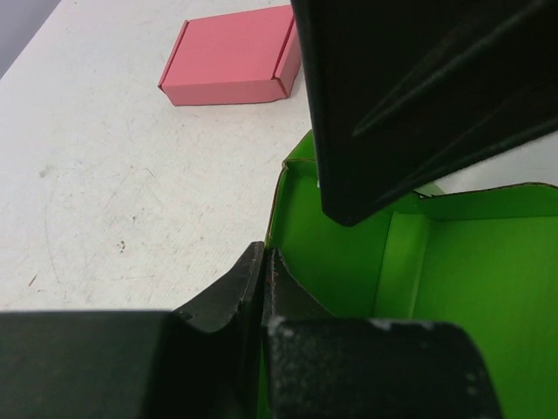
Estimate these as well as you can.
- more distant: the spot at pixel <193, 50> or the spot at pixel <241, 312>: the spot at pixel <193, 50>
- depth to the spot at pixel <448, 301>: 0.149 metres
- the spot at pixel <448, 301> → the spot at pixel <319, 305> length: 0.093 metres
